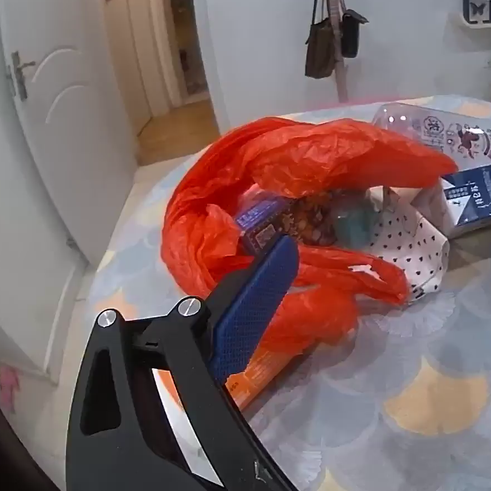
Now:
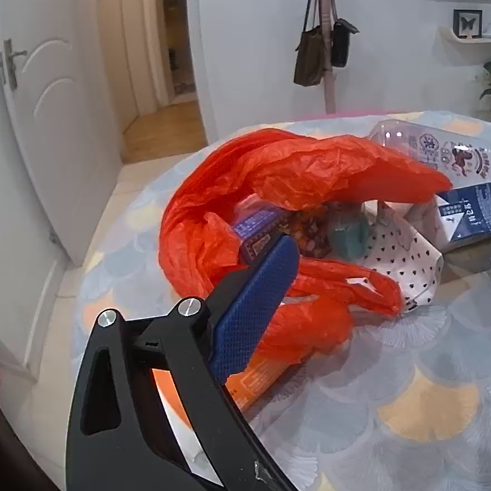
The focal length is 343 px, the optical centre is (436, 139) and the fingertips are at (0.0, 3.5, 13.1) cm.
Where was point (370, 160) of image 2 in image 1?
[369, 143]
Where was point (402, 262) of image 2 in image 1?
[408, 249]
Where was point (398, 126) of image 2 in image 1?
[402, 110]
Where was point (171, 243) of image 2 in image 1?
[172, 236]
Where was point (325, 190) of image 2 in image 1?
[323, 176]
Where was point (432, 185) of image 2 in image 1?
[436, 168]
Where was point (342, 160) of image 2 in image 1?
[340, 144]
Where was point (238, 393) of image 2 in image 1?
[241, 386]
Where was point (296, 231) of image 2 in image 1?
[300, 220]
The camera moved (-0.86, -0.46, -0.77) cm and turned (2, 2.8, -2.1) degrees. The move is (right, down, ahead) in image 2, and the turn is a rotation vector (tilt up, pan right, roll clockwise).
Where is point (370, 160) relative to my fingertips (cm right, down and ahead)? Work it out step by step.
Same point in image 1: (369, 143)
Lens distortion: small
Corrected for the turn = (369, 143) rotated by (-2, -2.8, 2.1) degrees = (351, 152)
Shift in x = 351 − 370 = -19 px
Pixels from centre = 351 − 436 = -85 px
Depth = (focal length × move right − pixels from centre × move ahead) / shift = (343 × (-0.86) − (-85) × (-0.77)) / (-19) = (-294.98 − 65.45) / (-19) = -360.43 / (-19) = 19.0 cm
Right of the camera = (x − centre x) × depth / focal length = (370 − 436) × 19.0 / 343 = -3.7 cm
Down from the camera = (y − centre y) × depth / focal length = (160 − 139) × 19.0 / 343 = 1.2 cm
Offset = (right, down, depth) − fingertips = (-3.7, 1.2, 19.0) − (0.0, 3.5, 13.1) = (-3.7, -2.3, 5.9) cm
Is that point where the fingertips would close? no
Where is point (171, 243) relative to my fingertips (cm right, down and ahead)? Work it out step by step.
Same point in image 1: (172, 236)
Lens distortion: significant, but it mostly cancels in the depth
Corrected for the turn = (172, 236) rotated by (-2, -2.8, 2.1) degrees = (137, 243)
Shift in x = 137 − 171 = -34 px
Pixels from centre = 137 − 436 = -299 px
Depth = (focal length × move right − pixels from centre × move ahead) / shift = (343 × (-0.86) − (-299) × (-0.77)) / (-34) = (-294.98 − 230.23) / (-34) = -525.21 / (-34) = 15.4 cm
Right of the camera ≈ -16.1 cm
Down from the camera ≈ 6.3 cm
Offset = (right, down, depth) − fingertips = (-16.1, 6.3, 15.4) − (0.0, 3.5, 13.1) = (-16.1, 2.8, 2.3) cm
Is that point where the fingertips would close? no
